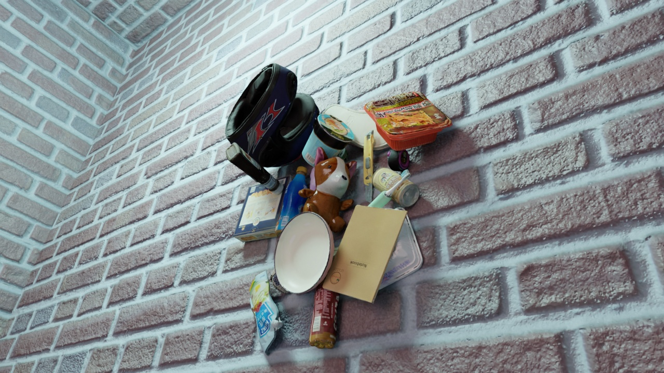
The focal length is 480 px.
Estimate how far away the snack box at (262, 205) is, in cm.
140.1
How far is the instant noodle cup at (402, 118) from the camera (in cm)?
115.2
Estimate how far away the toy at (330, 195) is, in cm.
120.3
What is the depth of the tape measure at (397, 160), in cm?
115.6
